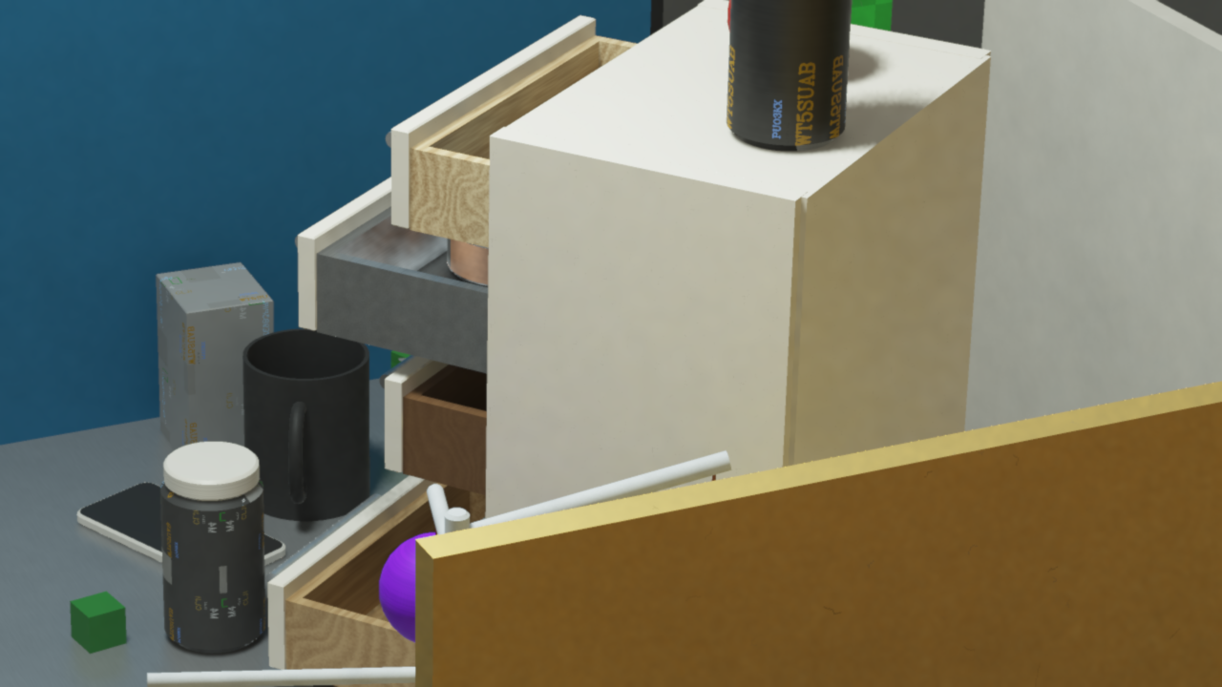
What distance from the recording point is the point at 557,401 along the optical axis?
218.8 cm

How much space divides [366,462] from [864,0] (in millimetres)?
1465

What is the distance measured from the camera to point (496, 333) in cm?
219.1

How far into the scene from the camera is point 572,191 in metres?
2.129

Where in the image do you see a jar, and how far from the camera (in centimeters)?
(213, 547), 241.8 centimeters

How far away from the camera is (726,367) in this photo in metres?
2.123

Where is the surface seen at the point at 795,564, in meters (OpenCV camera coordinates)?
(0.086, 0.103, 1.700)

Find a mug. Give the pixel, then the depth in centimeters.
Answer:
(308, 422), 260.6 centimeters

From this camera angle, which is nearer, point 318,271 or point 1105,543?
point 1105,543

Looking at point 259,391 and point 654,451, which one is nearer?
point 654,451

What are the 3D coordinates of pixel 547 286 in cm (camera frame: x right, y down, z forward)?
(-3.8, -3.4, 216.2)

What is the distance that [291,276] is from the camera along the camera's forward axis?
2795mm

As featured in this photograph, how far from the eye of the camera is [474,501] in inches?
101.37

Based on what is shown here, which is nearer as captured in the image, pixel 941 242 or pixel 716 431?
pixel 716 431

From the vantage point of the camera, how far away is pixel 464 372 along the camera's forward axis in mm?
2327

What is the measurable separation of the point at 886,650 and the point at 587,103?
1.828 ft

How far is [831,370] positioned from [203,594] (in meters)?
0.510

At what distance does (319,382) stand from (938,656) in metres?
0.919

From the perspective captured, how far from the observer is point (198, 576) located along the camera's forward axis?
7.966 feet
